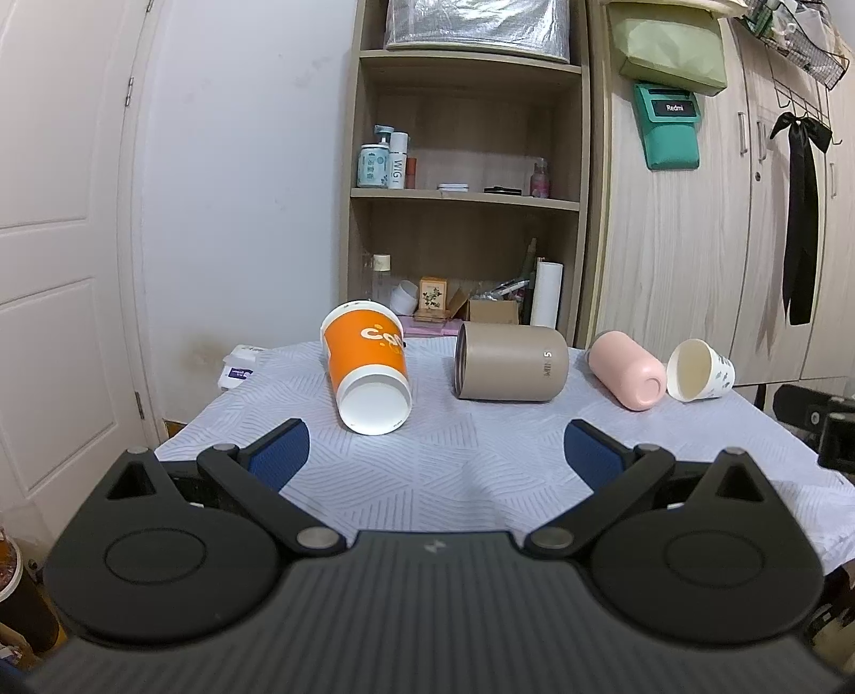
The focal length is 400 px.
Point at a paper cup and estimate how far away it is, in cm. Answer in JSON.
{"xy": [360, 333], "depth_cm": 35.7}
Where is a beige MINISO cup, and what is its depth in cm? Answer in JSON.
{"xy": [500, 362], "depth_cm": 36.1}
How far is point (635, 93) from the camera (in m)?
0.599
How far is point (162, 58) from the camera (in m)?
0.917
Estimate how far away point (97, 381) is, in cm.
93.3
